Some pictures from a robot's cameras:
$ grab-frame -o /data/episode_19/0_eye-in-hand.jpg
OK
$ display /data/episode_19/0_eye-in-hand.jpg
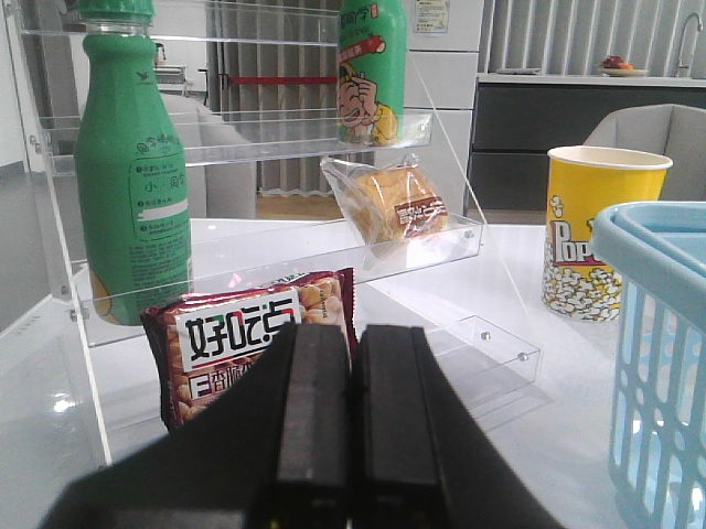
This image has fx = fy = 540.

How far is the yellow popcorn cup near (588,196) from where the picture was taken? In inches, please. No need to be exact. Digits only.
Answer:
22
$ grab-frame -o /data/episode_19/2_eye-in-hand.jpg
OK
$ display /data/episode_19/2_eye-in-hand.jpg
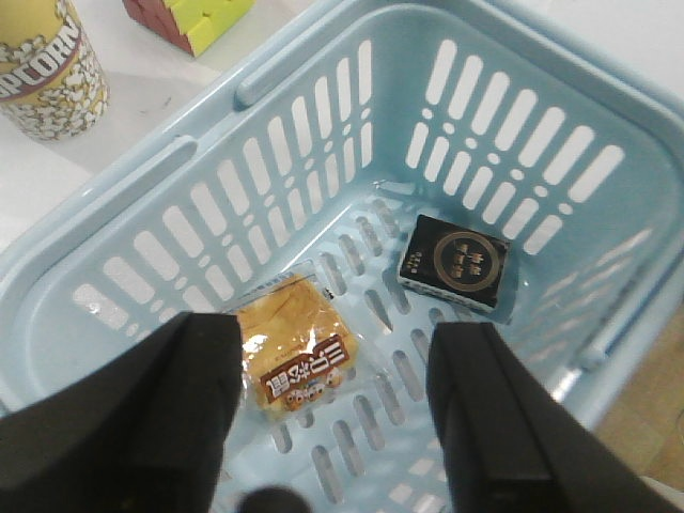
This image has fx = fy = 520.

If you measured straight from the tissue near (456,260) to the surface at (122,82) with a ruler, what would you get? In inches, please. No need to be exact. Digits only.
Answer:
14
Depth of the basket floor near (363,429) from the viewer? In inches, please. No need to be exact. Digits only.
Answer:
14
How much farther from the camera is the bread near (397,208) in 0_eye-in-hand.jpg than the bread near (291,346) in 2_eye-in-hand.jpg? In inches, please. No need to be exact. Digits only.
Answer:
5
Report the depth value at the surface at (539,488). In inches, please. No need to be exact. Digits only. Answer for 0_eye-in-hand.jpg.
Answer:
14
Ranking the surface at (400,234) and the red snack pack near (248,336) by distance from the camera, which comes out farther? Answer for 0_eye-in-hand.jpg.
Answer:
surface at (400,234)
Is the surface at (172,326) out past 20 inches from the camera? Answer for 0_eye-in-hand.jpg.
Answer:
Nope.
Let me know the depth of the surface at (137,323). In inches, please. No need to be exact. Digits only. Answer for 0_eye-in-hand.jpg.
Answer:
14
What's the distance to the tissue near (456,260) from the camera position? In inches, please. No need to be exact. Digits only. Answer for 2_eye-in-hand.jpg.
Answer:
15
